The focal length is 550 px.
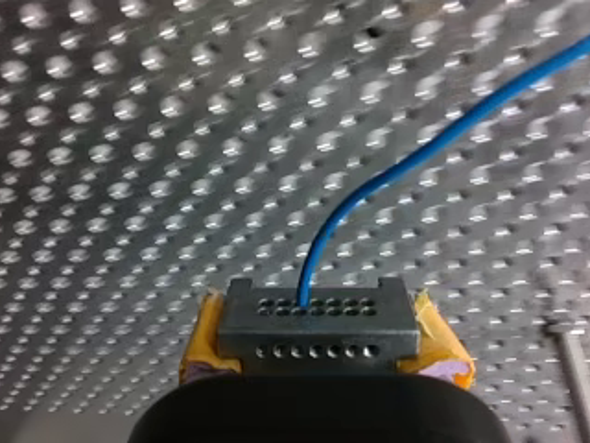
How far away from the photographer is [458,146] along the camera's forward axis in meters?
0.22

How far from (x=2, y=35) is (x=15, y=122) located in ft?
0.13

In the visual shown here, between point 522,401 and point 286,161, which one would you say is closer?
point 286,161

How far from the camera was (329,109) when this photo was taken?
8.51 inches

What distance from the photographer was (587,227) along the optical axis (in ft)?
0.77

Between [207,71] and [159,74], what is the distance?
19mm

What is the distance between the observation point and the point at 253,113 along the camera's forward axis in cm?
22.2

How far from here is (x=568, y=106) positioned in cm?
20.1

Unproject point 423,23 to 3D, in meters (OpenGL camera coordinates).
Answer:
(0.043, 0.067, -0.190)

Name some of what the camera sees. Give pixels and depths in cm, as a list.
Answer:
- dark block [319,320]: 11.2 cm

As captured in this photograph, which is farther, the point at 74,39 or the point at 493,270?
the point at 493,270

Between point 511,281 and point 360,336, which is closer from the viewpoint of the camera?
point 360,336

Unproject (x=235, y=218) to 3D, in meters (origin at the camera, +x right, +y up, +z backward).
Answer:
(-0.028, 0.001, -0.259)

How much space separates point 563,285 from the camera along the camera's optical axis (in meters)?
0.26

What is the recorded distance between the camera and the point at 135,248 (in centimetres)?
28.1

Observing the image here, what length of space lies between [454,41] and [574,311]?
0.15 metres

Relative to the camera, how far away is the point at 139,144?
0.787 feet

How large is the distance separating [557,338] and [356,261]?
108 millimetres
